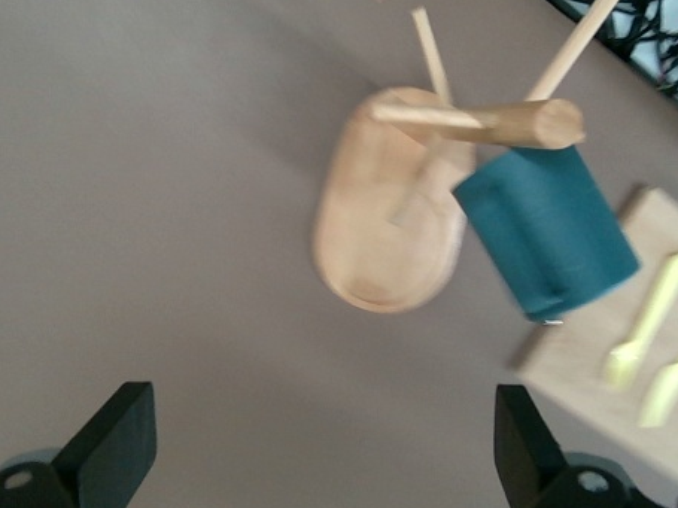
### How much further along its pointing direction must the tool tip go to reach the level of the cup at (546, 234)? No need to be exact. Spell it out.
fifteen centimetres

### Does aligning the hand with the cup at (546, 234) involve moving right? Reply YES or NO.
YES

